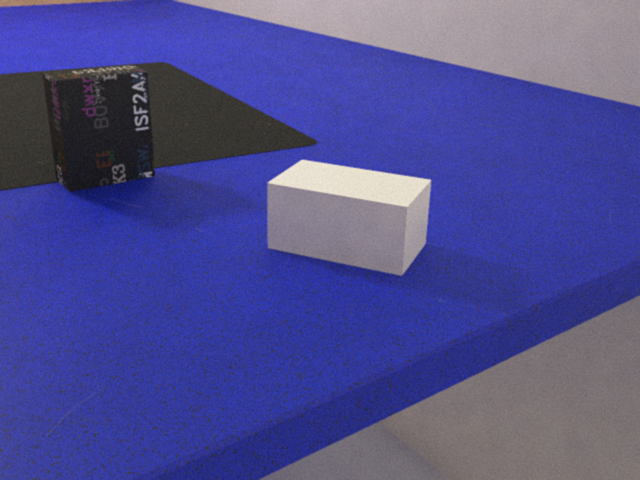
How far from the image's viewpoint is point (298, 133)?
2.289 ft

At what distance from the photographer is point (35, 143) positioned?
64.9 cm

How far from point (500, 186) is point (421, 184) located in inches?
5.99

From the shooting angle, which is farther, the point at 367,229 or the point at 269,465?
the point at 367,229

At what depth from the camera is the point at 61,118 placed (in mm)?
518

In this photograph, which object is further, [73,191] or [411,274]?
[73,191]

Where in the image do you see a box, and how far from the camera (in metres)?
(100,125), 0.536 metres

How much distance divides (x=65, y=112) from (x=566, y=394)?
0.784 m

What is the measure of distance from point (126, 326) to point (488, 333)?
0.186 metres

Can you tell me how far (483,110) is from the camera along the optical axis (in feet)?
2.625

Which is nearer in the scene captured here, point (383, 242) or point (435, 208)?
point (383, 242)

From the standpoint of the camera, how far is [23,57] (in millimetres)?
1015

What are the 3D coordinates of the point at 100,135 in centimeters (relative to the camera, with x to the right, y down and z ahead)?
(-16.1, -7.7, 53.8)

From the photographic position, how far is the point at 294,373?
1.106 ft

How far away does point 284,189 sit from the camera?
1.445 ft

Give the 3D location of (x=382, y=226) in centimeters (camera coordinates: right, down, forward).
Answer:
(3.6, -0.8, 42.4)

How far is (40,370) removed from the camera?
335 millimetres

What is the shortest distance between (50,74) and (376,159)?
269 millimetres
